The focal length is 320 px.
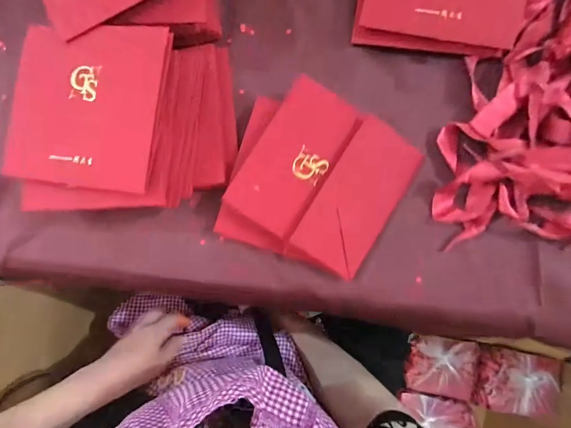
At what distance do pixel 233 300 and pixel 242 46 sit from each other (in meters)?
0.266

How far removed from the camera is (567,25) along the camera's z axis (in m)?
0.297

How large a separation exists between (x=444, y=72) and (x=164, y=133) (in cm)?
27.0

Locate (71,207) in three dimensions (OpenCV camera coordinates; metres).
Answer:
(-0.201, -0.005, 0.288)

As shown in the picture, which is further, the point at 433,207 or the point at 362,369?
the point at 362,369

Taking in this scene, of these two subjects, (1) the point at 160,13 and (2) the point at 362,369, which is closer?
(1) the point at 160,13

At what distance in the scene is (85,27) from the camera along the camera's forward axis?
27.5 cm

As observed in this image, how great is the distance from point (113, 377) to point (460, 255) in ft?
1.328

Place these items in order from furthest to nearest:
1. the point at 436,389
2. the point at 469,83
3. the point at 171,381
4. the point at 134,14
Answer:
the point at 436,389 → the point at 171,381 → the point at 469,83 → the point at 134,14

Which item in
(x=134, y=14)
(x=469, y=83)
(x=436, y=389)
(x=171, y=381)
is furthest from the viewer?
(x=436, y=389)

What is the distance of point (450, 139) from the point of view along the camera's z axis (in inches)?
12.19

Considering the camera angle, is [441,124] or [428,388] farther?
[428,388]

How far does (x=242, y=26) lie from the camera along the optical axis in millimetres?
337

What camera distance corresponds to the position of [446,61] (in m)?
0.320

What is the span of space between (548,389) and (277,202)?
33.84 inches

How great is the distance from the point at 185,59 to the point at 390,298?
11.50 inches

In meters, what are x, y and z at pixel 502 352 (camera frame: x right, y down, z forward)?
(0.502, 0.325, 0.747)

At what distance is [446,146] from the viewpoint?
0.309 meters

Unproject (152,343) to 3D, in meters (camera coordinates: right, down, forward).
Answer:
(-0.176, 0.171, 0.402)

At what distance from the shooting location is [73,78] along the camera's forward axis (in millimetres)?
271

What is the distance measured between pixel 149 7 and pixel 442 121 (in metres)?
0.285

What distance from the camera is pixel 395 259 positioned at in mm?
304

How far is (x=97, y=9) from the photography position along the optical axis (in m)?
0.274
